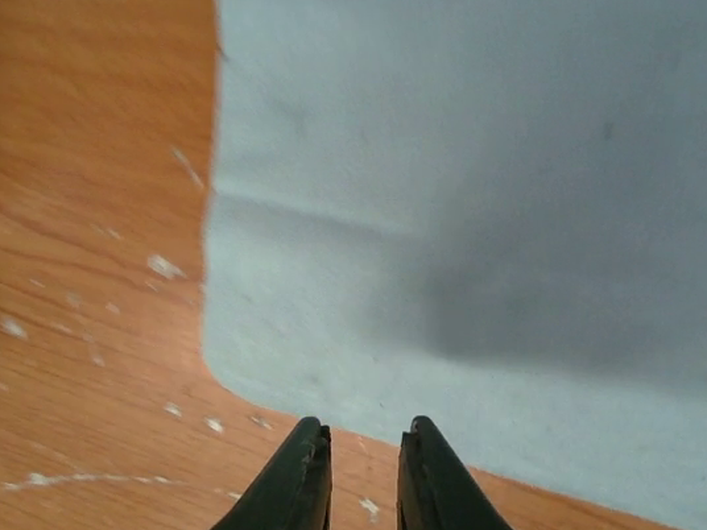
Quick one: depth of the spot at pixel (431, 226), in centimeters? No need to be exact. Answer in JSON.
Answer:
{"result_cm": 10}
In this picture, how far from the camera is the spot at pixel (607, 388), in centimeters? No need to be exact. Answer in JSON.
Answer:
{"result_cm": 11}
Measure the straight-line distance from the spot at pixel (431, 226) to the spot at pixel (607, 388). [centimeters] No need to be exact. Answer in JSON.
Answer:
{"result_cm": 5}
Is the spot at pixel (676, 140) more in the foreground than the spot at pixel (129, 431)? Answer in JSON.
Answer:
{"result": true}
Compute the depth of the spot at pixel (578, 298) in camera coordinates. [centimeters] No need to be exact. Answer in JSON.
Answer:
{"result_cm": 10}
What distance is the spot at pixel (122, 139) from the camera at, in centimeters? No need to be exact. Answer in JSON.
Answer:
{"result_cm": 12}
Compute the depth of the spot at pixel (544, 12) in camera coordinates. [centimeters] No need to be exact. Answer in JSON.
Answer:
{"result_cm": 9}
